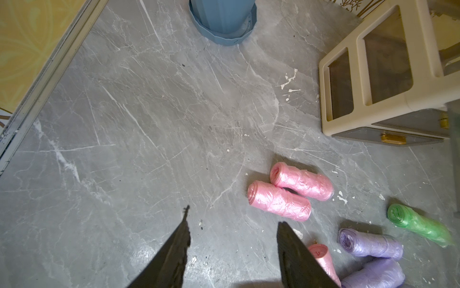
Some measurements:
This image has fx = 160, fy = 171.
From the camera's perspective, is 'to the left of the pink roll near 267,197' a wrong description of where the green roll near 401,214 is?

yes

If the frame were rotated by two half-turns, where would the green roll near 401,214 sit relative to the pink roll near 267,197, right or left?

right

